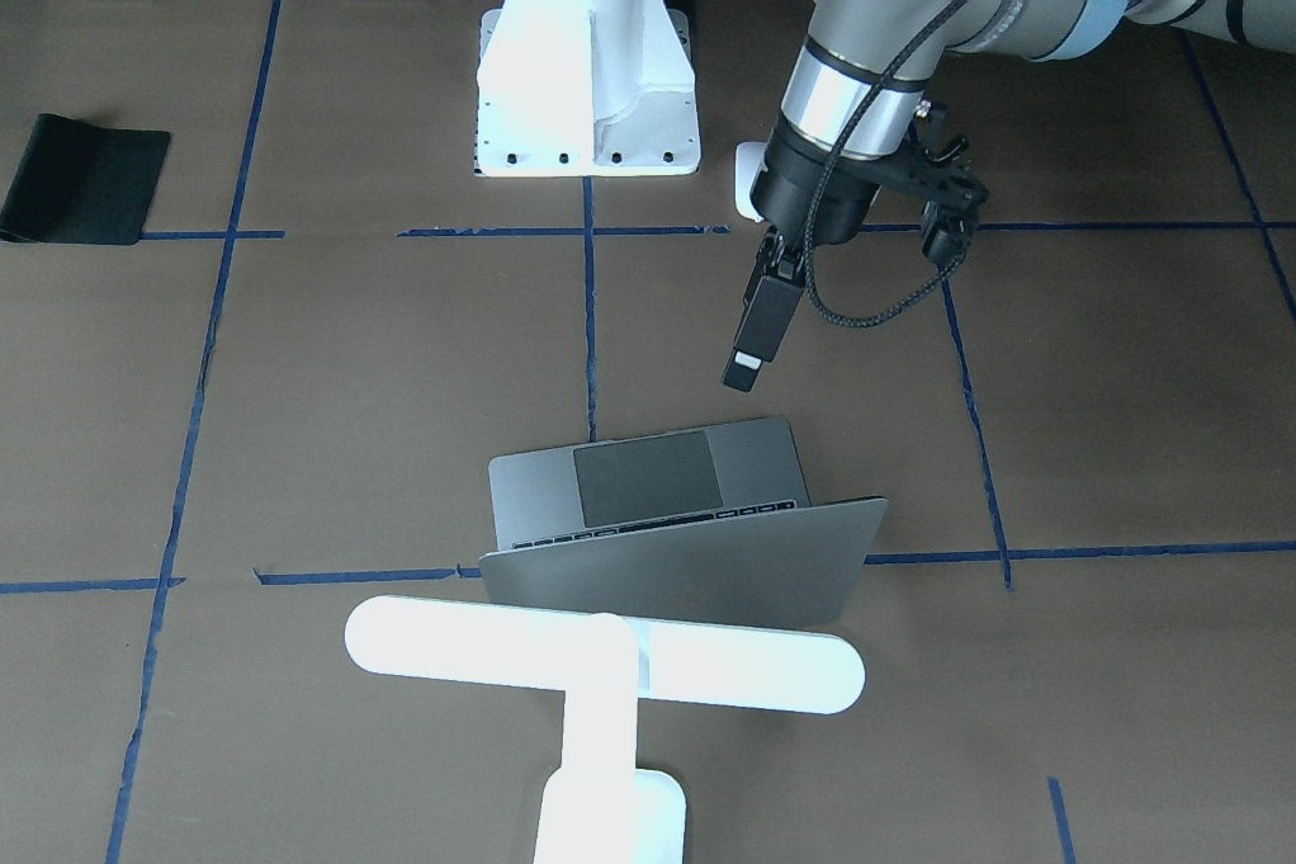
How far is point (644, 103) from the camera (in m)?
1.056
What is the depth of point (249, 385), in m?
0.897
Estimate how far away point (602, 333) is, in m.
0.943
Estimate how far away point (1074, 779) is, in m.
0.777
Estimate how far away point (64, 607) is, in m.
0.798
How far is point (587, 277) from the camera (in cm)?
96.9
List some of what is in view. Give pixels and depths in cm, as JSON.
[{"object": "grey open laptop", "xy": [714, 530], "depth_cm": 64.1}, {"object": "white desk lamp", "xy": [610, 840], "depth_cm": 41.6}]
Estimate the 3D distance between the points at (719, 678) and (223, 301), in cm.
73.9
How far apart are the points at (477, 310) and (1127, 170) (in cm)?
80.4
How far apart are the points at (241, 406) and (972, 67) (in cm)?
97.3
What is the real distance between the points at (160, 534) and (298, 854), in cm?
32.7
